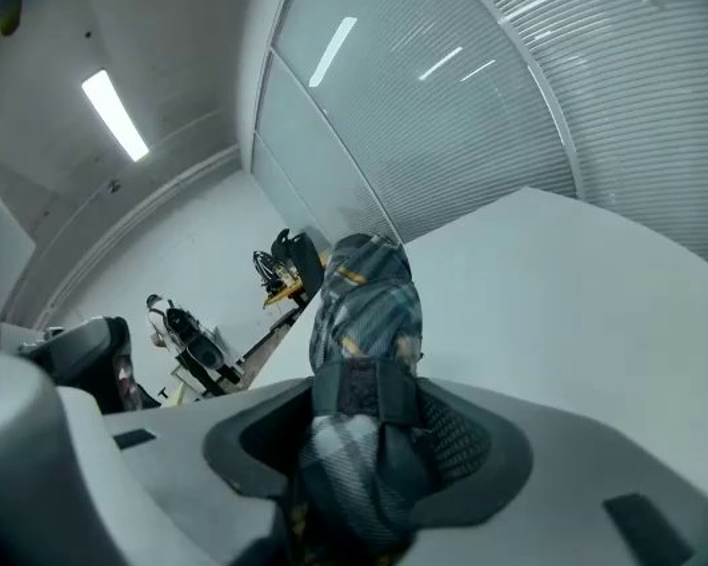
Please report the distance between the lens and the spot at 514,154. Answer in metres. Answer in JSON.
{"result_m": 0.529}
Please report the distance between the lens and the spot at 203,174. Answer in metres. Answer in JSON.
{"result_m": 2.104}
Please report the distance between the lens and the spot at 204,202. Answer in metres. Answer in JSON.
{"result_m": 2.403}
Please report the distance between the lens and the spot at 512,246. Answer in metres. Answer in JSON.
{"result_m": 0.359}
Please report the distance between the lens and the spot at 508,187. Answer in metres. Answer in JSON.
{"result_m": 0.627}
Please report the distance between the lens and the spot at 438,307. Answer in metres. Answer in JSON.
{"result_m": 0.368}
